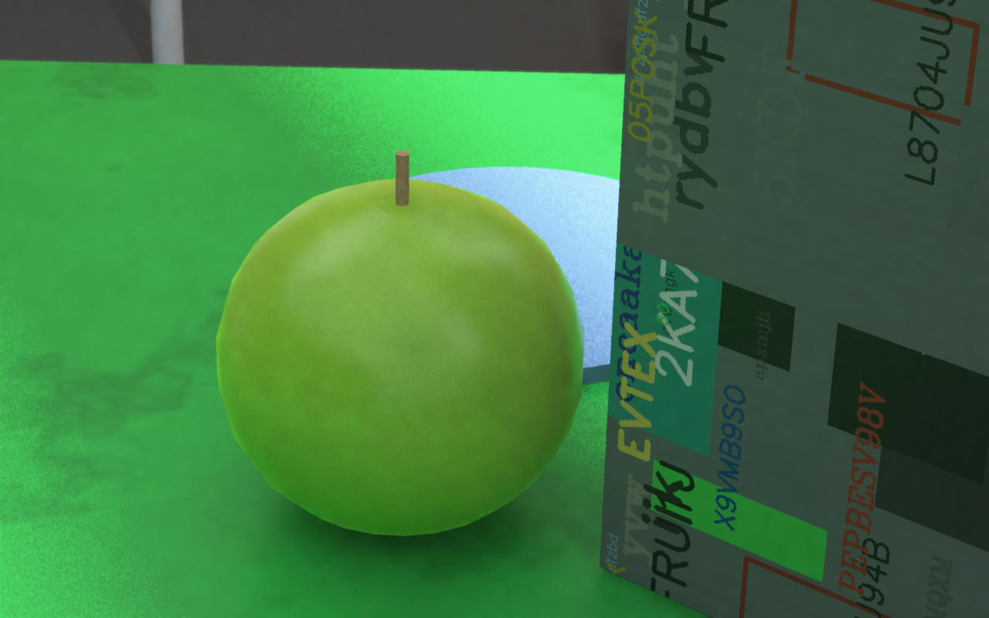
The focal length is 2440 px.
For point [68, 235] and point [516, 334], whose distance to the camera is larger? Point [68, 235]
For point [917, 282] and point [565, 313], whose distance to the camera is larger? Point [565, 313]
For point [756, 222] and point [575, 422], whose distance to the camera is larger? Point [575, 422]
